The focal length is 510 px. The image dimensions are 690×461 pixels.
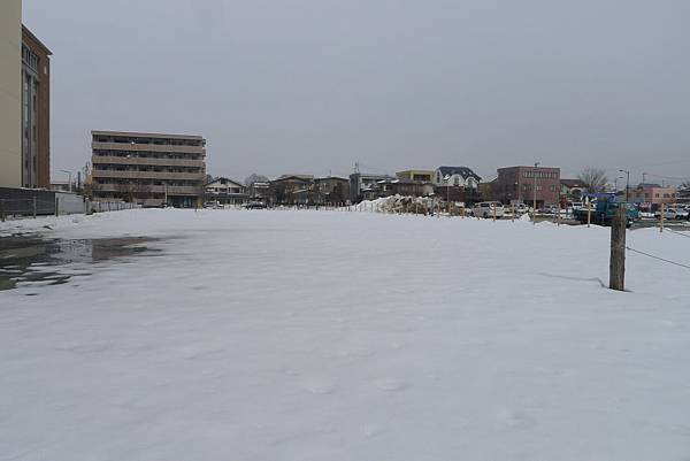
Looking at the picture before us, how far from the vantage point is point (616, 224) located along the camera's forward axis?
7.97 metres

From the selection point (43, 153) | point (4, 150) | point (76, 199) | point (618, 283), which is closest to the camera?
point (618, 283)

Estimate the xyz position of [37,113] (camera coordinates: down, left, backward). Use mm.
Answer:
(-13226, 34687, -58062)

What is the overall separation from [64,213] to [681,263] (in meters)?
37.3

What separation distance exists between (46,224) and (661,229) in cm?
2802

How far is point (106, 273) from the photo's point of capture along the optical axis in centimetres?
903

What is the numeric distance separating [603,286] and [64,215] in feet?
113

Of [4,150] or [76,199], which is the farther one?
[76,199]

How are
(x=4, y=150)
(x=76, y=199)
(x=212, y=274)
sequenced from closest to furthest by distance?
1. (x=212, y=274)
2. (x=4, y=150)
3. (x=76, y=199)

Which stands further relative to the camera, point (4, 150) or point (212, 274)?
point (4, 150)

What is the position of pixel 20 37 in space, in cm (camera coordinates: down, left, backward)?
(-1224, 2058, -3262)

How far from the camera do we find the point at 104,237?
57.9ft

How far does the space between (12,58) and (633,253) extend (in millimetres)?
35645

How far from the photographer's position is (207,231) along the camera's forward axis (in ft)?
72.0

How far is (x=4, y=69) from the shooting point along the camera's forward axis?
31062 mm

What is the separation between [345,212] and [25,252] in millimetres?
54933

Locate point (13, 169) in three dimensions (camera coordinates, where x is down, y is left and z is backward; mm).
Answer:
(-3851, 20960, -32531)

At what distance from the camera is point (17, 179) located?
33375 millimetres

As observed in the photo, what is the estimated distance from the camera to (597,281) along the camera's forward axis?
8.54m

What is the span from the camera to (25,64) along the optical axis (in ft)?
174

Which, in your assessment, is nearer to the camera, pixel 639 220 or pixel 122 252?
pixel 122 252

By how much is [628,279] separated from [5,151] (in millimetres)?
34476

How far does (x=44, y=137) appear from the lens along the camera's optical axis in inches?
2347
